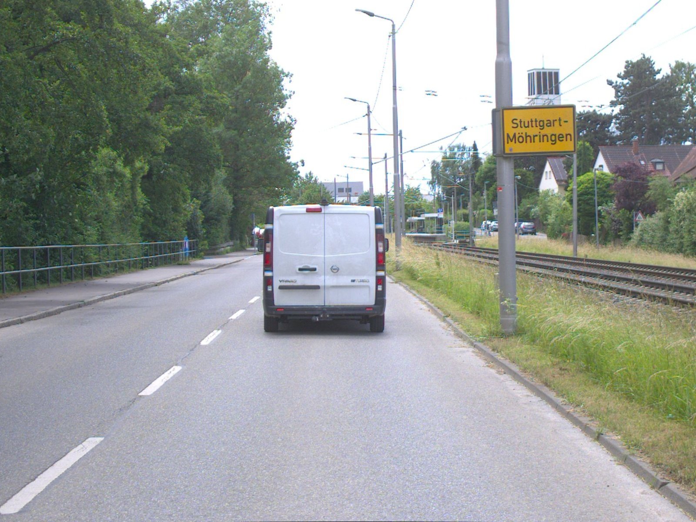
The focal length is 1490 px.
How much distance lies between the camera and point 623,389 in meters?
13.3

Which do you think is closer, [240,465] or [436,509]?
[436,509]

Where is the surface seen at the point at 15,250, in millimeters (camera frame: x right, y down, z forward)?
(-8359, -260, 37498)

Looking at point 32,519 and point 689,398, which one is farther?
point 689,398

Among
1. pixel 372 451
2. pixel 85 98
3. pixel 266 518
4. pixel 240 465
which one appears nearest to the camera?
pixel 266 518

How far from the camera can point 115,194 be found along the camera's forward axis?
5269cm

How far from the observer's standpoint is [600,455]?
33.5 ft

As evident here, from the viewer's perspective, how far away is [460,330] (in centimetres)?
2384

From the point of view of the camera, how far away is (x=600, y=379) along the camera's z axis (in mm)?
13959

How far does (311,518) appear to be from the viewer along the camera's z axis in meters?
7.96

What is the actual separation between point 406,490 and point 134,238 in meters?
48.7

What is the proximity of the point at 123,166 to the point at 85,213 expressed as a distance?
6.23 meters

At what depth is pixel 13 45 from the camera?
29870 millimetres

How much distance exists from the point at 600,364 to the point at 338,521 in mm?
7132

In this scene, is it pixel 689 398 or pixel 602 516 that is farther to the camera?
pixel 689 398

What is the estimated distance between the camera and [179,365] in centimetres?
1729

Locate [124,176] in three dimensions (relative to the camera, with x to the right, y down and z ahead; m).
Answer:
(-8.06, -3.04, 53.76)

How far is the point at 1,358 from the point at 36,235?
21.7 m

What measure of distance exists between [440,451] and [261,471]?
5.05 feet

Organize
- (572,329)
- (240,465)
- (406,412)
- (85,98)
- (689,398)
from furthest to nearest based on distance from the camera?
(85,98) → (572,329) → (406,412) → (689,398) → (240,465)

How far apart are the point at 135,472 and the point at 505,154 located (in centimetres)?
1134

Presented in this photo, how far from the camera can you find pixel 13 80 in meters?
30.2

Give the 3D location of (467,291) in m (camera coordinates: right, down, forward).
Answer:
(2.53, 0.64, 31.59)
